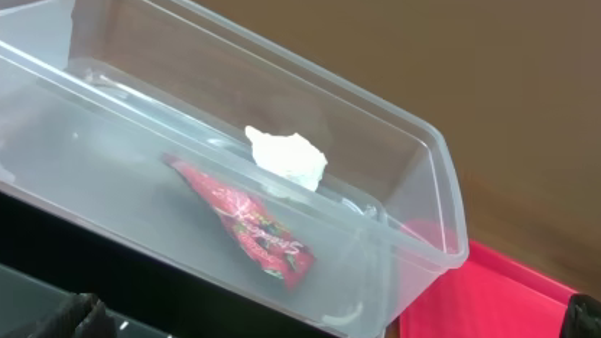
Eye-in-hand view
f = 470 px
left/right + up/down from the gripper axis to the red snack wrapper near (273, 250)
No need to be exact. left: 4 centimeters, then down: 10 centimeters
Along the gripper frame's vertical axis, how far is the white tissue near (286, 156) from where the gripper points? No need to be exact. down: 10 centimeters
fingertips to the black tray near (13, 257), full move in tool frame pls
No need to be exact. left: 17 centimeters, then down: 9 centimeters, then forward: 12 centimeters
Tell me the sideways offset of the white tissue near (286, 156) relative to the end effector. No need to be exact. left: 4 centimeters
